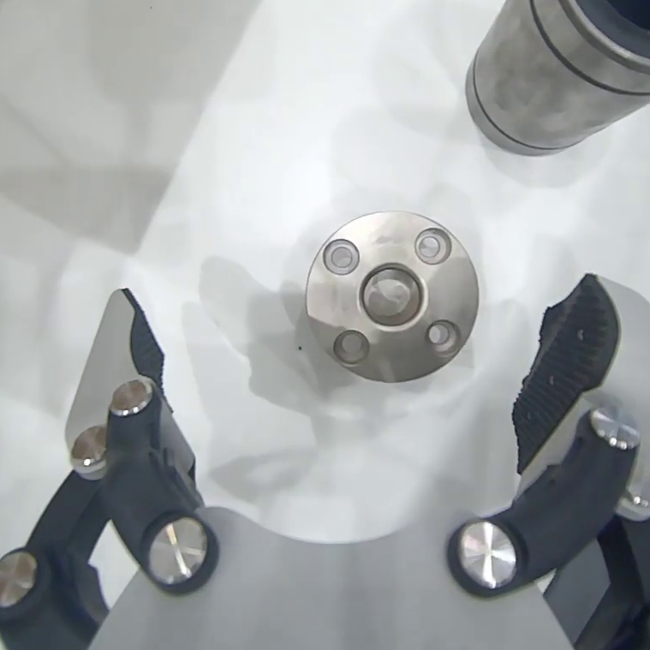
The width across the small steel disc works out to 5.5 cm.
The range from the camera to the small steel disc is 13.1 cm.
